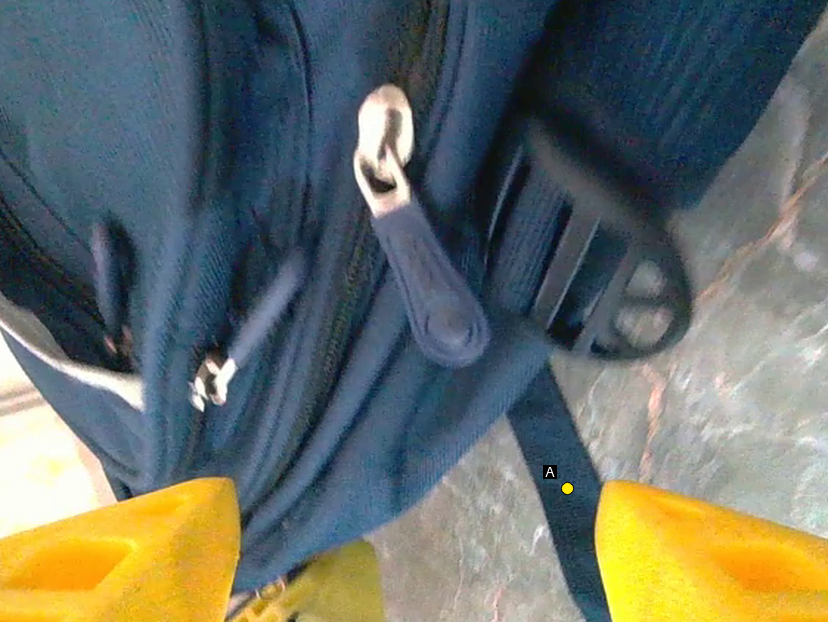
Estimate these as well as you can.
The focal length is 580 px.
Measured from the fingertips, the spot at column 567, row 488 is 4 inches away.
